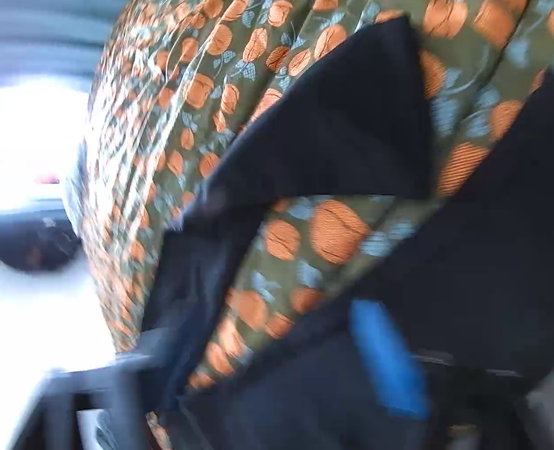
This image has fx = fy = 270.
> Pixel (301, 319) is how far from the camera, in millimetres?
That's 231 millimetres.
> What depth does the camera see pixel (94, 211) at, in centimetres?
It's roughly 90.8 centimetres from the lens.
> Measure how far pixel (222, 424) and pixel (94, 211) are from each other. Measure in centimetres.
Roughly 94.0 centimetres.
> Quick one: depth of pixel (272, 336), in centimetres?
Approximately 25.4 centimetres.
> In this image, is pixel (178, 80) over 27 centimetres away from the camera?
Yes
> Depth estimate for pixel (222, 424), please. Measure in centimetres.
Maybe 31.7 centimetres.
